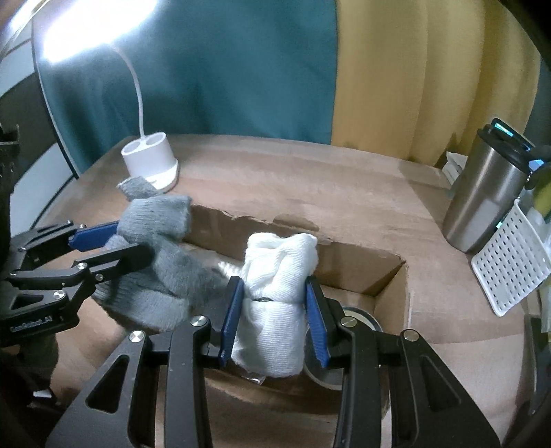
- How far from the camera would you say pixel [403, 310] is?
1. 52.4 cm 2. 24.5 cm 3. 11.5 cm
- 3.
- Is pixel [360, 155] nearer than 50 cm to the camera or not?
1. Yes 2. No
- 1.
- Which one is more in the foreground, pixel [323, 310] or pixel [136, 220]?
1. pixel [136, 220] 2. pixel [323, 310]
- 2.
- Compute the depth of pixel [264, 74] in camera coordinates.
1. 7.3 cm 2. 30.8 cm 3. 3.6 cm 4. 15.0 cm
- 2.
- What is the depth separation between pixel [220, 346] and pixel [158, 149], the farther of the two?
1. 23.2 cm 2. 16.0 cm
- 1.
